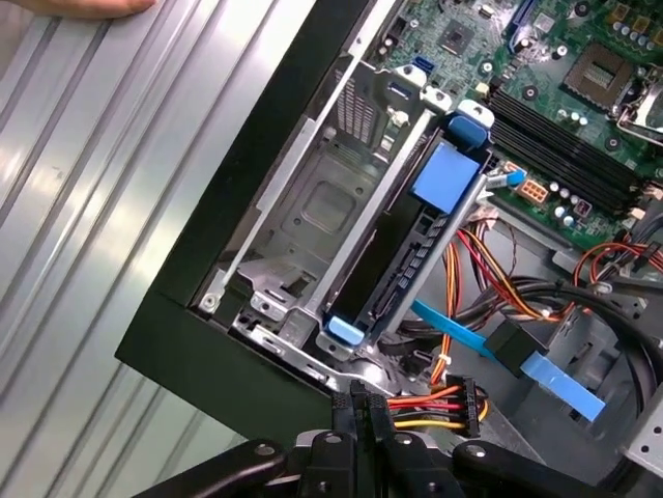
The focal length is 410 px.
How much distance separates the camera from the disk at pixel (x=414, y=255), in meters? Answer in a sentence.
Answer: The z-distance from the camera to the disk at pixel (x=414, y=255) is 0.194 m.
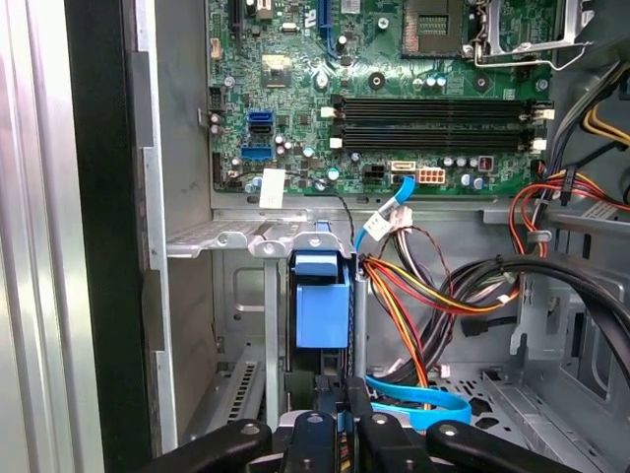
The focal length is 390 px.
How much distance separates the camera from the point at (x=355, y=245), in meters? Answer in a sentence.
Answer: The z-distance from the camera to the point at (x=355, y=245) is 0.243 m.
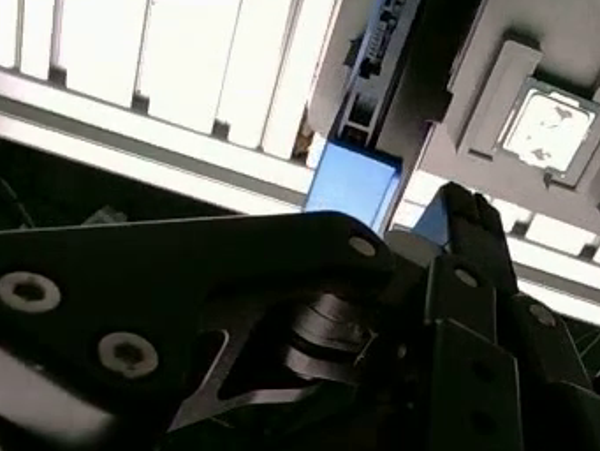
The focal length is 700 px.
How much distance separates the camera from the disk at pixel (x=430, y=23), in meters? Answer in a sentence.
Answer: The z-distance from the camera to the disk at pixel (x=430, y=23) is 0.165 m.
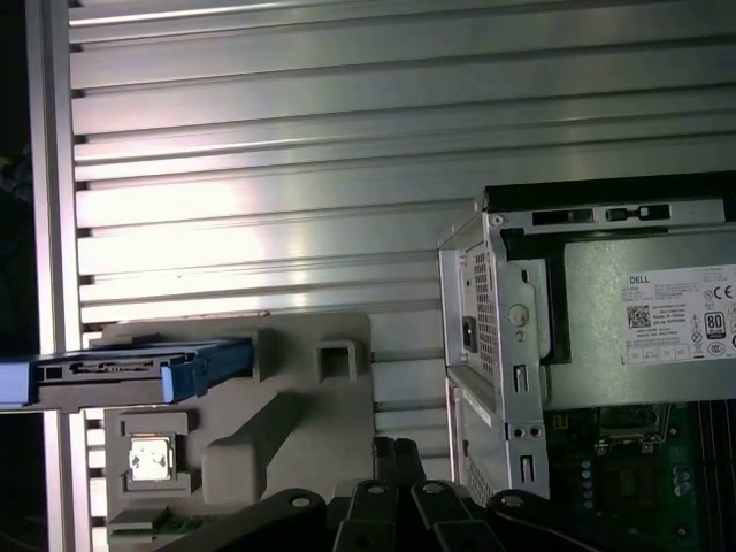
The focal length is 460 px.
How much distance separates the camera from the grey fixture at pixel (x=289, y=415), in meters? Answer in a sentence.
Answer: The z-distance from the camera to the grey fixture at pixel (x=289, y=415) is 0.341 m.
